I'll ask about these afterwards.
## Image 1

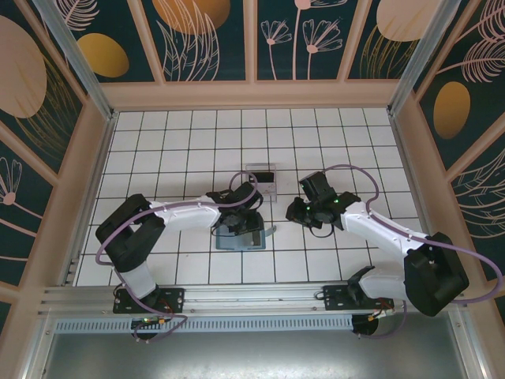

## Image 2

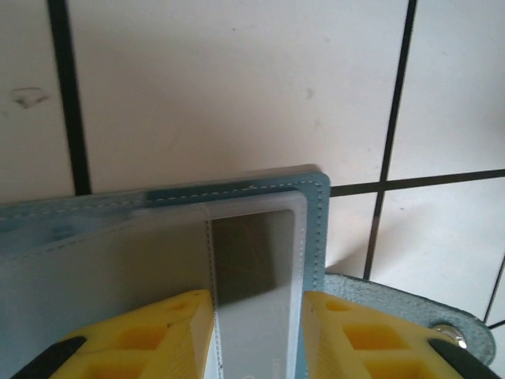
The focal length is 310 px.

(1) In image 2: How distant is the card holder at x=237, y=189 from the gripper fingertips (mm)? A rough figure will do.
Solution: around 35 millimeters
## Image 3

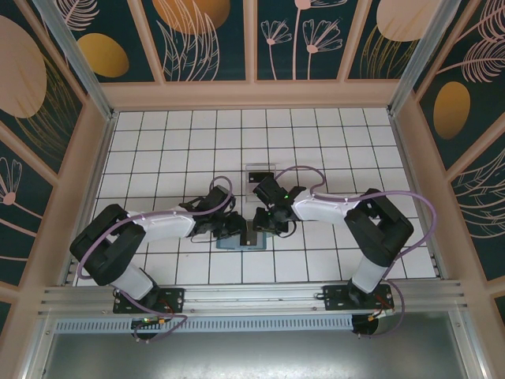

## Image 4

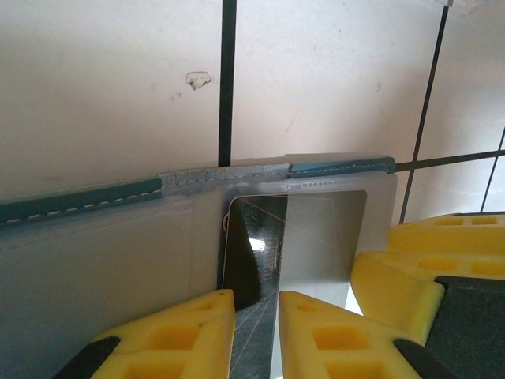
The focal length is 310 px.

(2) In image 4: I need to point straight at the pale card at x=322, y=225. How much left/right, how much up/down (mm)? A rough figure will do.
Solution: 23 millimeters to the right and 16 millimeters up
